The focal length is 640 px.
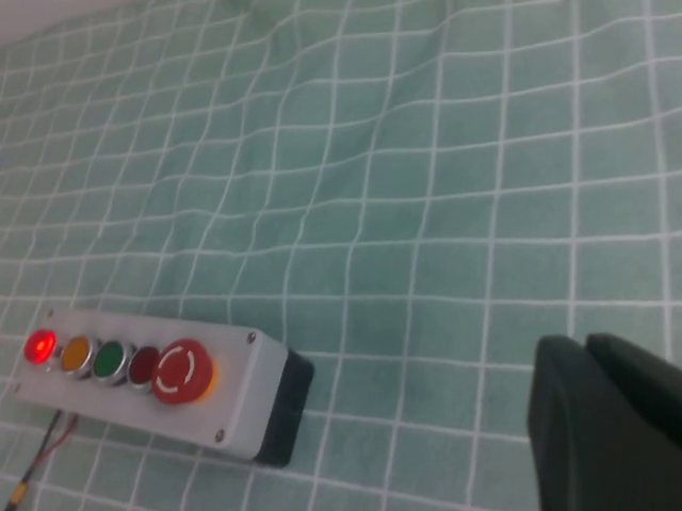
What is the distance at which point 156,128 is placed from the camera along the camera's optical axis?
0.65m

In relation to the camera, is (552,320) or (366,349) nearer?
(552,320)

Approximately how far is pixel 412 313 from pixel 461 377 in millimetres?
53

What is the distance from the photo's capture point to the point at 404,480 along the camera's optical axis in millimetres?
367

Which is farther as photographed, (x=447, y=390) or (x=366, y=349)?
(x=366, y=349)

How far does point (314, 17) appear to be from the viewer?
1.922 ft

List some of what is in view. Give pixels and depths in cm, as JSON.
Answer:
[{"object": "whole box", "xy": [229, 394], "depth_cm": 37.2}, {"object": "lit button", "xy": [43, 346], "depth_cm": 44.3}]

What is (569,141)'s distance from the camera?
0.42 metres

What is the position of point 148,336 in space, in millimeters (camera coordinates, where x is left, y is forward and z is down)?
(120, 421, 48)

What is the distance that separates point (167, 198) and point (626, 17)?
39.1 cm

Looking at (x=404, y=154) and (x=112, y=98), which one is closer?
(x=404, y=154)

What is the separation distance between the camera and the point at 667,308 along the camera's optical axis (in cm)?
34.2

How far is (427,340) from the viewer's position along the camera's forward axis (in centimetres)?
39.8

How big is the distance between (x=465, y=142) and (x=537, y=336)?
0.16 m

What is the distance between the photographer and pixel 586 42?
0.44 m

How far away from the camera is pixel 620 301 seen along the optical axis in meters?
0.35

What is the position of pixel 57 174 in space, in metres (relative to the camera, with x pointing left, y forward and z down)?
(0.298, 0.702, -0.096)

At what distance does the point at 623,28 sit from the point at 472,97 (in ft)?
0.35
